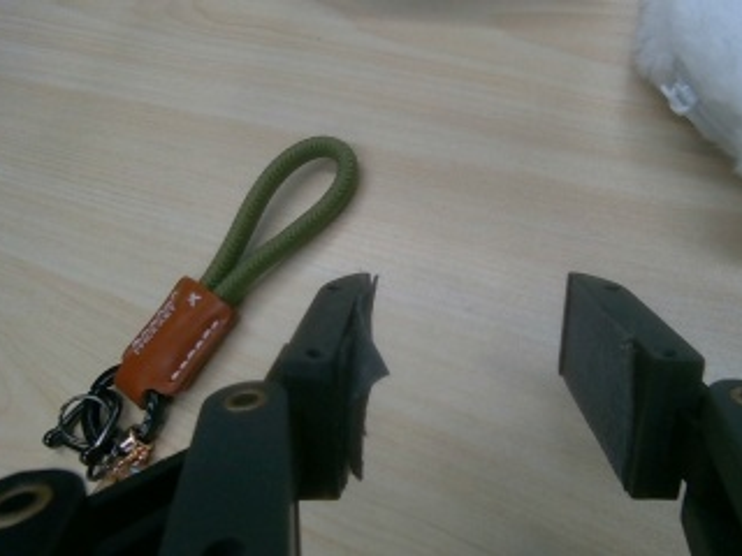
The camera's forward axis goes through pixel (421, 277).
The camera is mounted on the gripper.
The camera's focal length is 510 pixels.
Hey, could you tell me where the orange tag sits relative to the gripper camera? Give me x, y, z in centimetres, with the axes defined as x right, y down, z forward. (-7.4, 2.2, 14.9)
